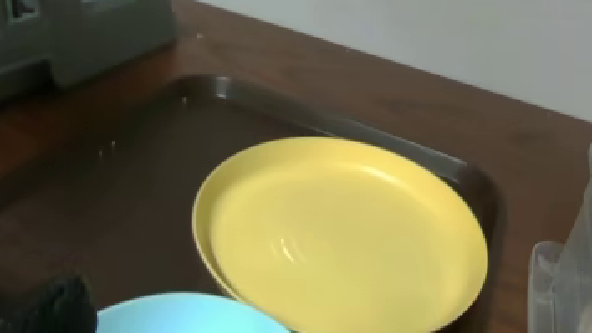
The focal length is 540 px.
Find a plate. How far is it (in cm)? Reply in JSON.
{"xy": [343, 243], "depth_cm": 35.1}
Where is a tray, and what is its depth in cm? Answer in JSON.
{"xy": [86, 215], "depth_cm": 33.4}
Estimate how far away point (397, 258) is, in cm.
34.6
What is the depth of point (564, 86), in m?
0.583
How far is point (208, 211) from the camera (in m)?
0.341
